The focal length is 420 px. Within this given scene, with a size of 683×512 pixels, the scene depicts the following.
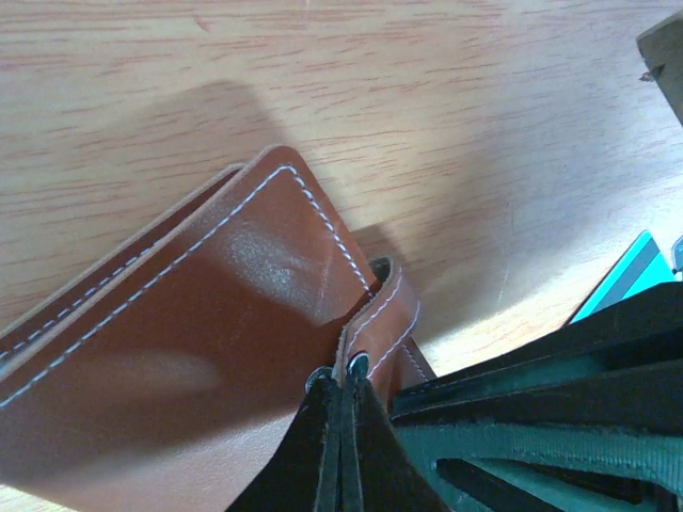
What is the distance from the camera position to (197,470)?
0.09 metres

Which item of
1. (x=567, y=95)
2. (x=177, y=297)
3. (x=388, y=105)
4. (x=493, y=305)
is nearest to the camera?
(x=177, y=297)

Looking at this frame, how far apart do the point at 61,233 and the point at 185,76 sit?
3.7cm

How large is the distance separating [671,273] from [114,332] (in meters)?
0.22

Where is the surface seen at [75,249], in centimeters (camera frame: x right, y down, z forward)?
(-5.0, -0.1, 7.8)

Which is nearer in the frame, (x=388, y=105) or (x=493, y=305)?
(x=388, y=105)

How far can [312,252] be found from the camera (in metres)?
0.08

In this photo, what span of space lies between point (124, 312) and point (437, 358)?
10.3 centimetres

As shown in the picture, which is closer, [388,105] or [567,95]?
[388,105]

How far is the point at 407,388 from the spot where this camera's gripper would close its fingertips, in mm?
32

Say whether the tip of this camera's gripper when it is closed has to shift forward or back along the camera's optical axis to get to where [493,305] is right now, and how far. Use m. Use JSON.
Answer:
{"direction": "forward", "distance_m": 0.047}

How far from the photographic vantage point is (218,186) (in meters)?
0.08

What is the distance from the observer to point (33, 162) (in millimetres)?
70

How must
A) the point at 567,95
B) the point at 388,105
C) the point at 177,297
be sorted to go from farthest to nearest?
the point at 567,95 → the point at 388,105 → the point at 177,297

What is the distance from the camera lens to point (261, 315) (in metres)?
0.08

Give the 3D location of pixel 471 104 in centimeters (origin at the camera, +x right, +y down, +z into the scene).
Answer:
(3.3, -3.7, 10.3)

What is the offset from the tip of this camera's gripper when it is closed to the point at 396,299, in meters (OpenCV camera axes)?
(0.013, -0.023, 0.003)

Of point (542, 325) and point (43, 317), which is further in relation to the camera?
point (542, 325)

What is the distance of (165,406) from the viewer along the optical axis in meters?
0.08

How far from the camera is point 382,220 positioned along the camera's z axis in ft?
0.35

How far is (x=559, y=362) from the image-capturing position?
3.85 inches

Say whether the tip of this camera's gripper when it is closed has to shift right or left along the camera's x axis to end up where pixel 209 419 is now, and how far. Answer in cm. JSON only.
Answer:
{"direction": "left", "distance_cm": 2.7}

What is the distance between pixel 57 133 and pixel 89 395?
4.5 centimetres

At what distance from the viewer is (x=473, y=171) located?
113 mm

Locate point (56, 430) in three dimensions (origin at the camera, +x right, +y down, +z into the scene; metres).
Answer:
(-0.048, 0.030, 0.071)

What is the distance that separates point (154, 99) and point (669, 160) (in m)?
0.17

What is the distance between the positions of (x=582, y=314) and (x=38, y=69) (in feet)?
0.61
